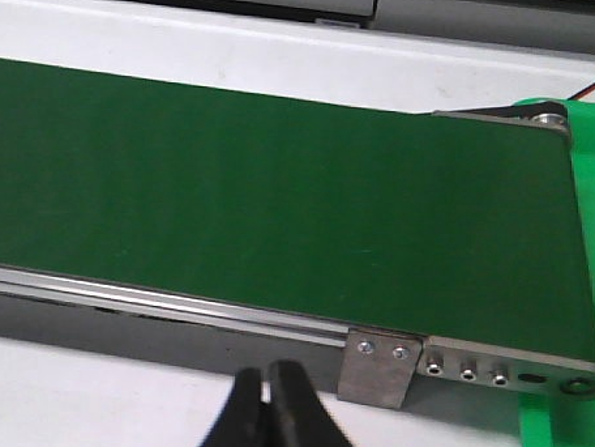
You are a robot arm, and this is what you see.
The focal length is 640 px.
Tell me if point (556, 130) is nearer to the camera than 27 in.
Yes.
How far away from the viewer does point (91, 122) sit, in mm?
It's about 362 mm away.
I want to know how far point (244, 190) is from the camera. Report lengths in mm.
The camera is 337 mm from point (244, 190).
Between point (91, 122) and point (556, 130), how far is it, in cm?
It's about 26.4 cm.
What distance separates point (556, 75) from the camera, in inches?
Point (556, 75) sits about 20.5 in away.
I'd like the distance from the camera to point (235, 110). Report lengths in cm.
Close to 37.5 cm.
